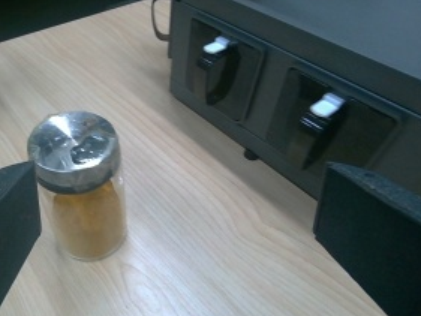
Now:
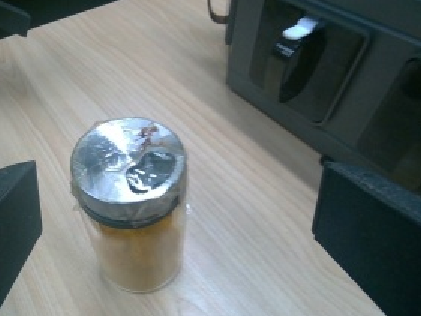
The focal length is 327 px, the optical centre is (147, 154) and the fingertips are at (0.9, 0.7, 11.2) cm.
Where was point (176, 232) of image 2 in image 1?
[118, 202]
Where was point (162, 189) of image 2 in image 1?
[97, 161]
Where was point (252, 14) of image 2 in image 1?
[183, 33]
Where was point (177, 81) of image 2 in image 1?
[128, 90]
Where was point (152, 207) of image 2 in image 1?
[89, 175]
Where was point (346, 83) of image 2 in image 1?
[254, 88]
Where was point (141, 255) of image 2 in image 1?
[89, 220]
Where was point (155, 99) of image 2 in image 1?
[108, 105]
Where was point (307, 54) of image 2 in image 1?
[228, 66]
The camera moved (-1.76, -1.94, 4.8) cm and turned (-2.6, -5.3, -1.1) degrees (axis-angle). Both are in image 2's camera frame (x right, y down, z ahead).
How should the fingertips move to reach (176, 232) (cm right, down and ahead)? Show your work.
Match in image 1: (118, 202)
Lens distortion: small
Corrected for the turn = (118, 202) rotated by (2.6, 5.3, 1.1) degrees = (148, 186)
Parallax in y = 186 - 232 = -46 px
Pixels from centre = 186 - 154 = 32 px
Depth = (focal length · move down - pixels from centre · move ahead) / parallax = (327 · (-1.94) - 32 · 4.8) / (-46) = (-634.38 - 153.6) / (-46) = -787.98 / (-46) = 17.1 cm
Right of the camera = (x - centre x) · depth / focal length = (176 - 147) · 17.1 / 327 = 1.5 cm
Down from the camera = (y - centre y) · depth / focal length = (232 - 154) · 17.1 / 327 = 4.1 cm
Offset = (right, down, depth) - fingertips = (1.5, 4.1, 17.1) - (0.9, 0.7, 11.2) = (0.6, 3.4, 5.9) cm
Between the fingers? no
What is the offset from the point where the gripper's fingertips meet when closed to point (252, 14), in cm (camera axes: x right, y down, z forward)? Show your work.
Match in image 1: (183, 33)
Lens distortion: small
Corrected for the turn = (183, 33) rotated by (2.6, 5.3, 1.1) degrees = (218, 15)
Parallax in x = 218 - 252 = -34 px
Pixels from centre = 218 - 147 = 71 px
Depth = (focal length · move right - pixels from centre · move ahead) / parallax = (327 · (-1.76) - 71 · 4.8) / (-34) = (-575.52 - 340.8) / (-34) = -916.32 / (-34) = 27.0 cm
Right of the camera = (x - centre x) · depth / focal length = (252 - 147) · 27.0 / 327 = 8.7 cm
Down from the camera = (y - centre y) · depth / focal length = (14 - 154) · 27.0 / 327 = -11.6 cm
Offset = (right, down, depth) - fingertips = (8.7, -11.6, 27.0) - (0.9, 0.7, 11.2) = (7.8, -12.3, 15.8) cm
Between the fingers? no
